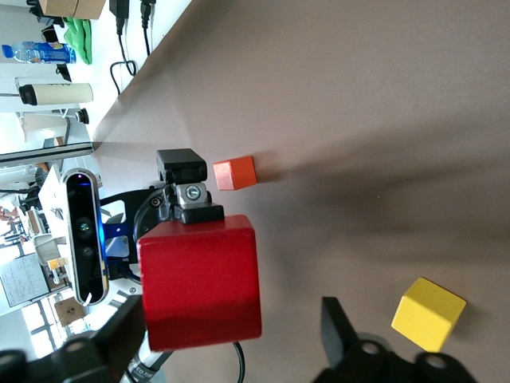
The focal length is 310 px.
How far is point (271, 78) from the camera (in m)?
0.447
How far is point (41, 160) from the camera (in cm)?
110.8
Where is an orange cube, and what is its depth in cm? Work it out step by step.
Position in the image: (234, 172)
Edges: (216, 178), (255, 170)
Size in pixels = √((255 − 216)² + (178 − 170)²) = 40 px
Real size ≈ 6.8 cm
Distance = focal length × real size / size in pixels = 310 × 6.8 / 40 = 52.7 cm
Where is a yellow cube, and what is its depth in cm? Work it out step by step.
Position in the image: (428, 313)
Edges: (412, 341), (441, 287)
Size in pixels = √((441 − 412)² + (341 − 287)²) = 61 px
Real size ≈ 6.6 cm
Distance = focal length × real size / size in pixels = 310 × 6.6 / 61 = 33.5 cm
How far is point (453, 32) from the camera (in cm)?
27.4
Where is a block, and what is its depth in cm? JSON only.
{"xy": [199, 279], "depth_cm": 14.3}
